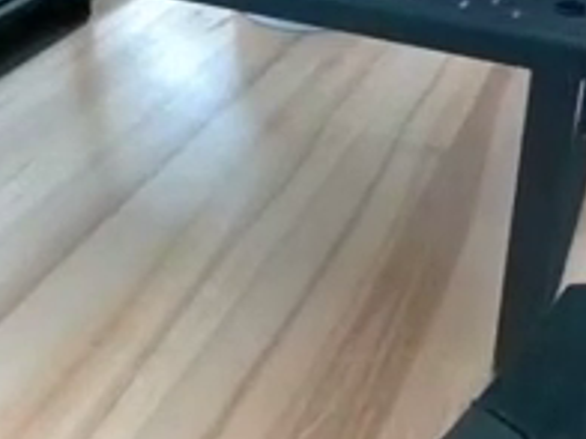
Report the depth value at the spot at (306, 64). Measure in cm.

55.4 cm

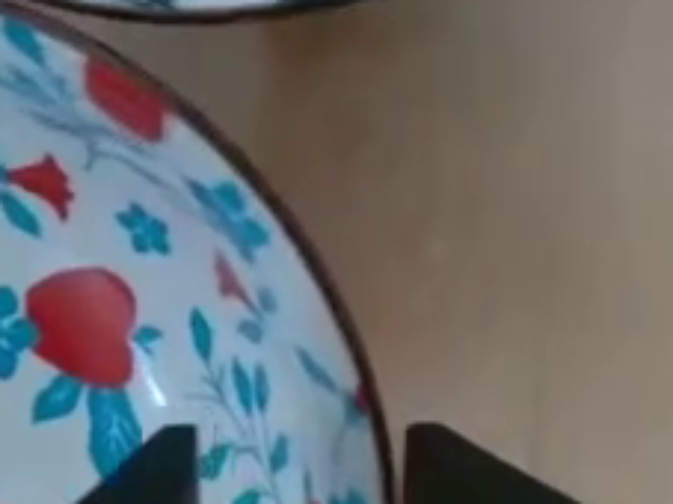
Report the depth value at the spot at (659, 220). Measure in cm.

16.0 cm

